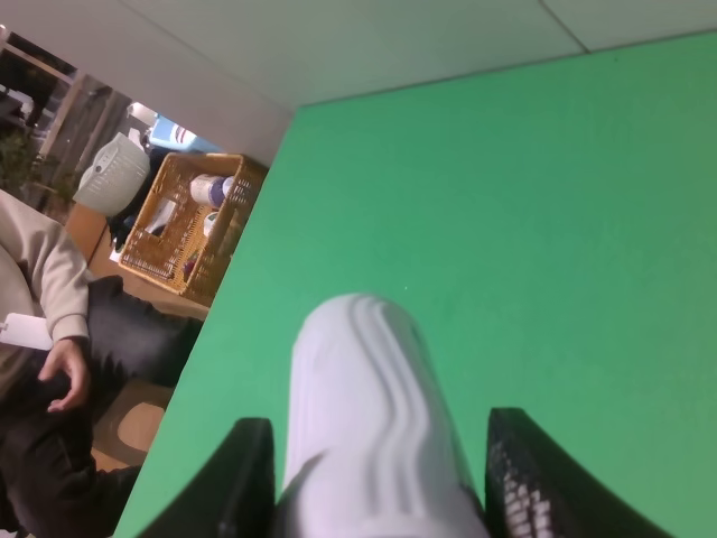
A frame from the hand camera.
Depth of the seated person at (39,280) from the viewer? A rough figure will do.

147 centimetres

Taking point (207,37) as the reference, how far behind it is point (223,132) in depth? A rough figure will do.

35 centimetres

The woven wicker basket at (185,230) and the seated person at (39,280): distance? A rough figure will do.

33 centimetres

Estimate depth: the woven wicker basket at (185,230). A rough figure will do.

159 centimetres

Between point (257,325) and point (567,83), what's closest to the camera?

Point (567,83)

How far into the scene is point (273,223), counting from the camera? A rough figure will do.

71 centimetres

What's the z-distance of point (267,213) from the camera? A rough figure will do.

73 centimetres

